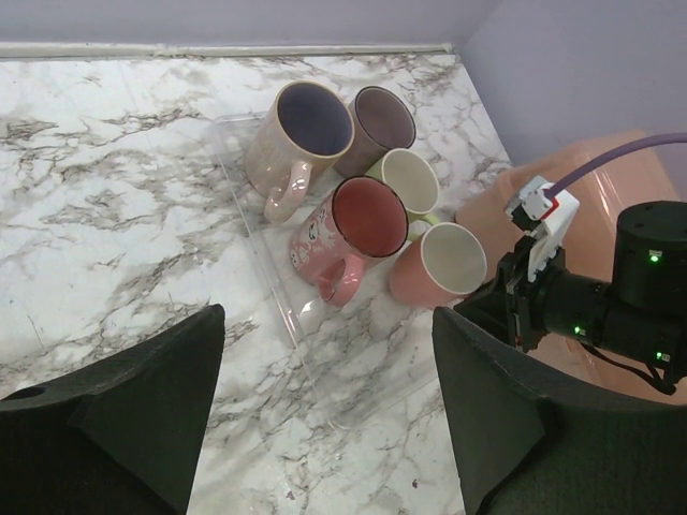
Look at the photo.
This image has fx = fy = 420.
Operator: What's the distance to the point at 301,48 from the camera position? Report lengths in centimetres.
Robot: 59
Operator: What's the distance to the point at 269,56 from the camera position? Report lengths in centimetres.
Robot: 56
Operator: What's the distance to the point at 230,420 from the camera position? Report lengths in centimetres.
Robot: 41
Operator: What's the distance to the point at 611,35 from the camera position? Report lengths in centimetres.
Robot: 62
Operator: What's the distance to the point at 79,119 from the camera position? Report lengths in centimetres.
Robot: 42
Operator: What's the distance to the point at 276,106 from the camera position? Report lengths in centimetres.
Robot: 39
